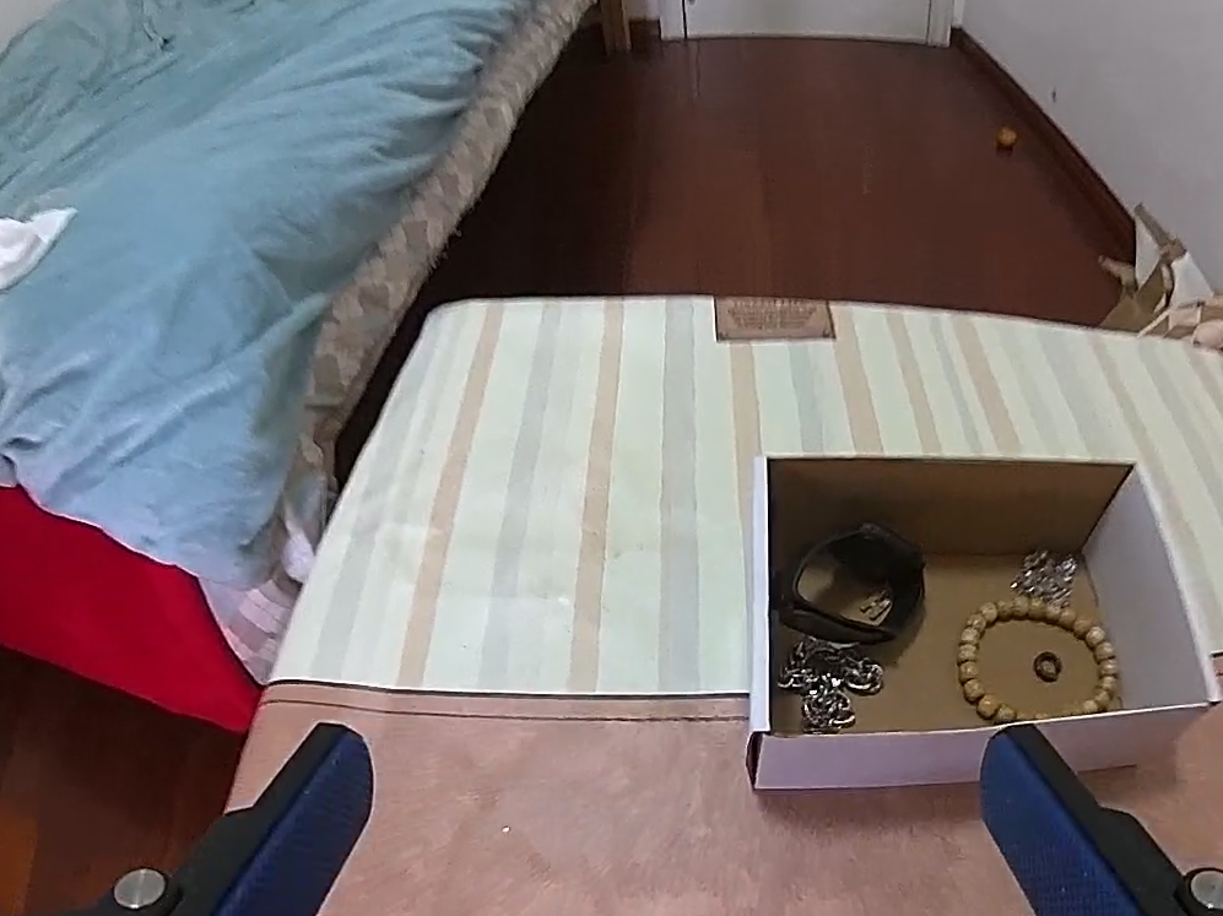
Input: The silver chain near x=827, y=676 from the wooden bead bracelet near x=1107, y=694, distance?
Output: ~13.2 centimetres.
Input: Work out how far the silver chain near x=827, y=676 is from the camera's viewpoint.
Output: ~31.1 centimetres.
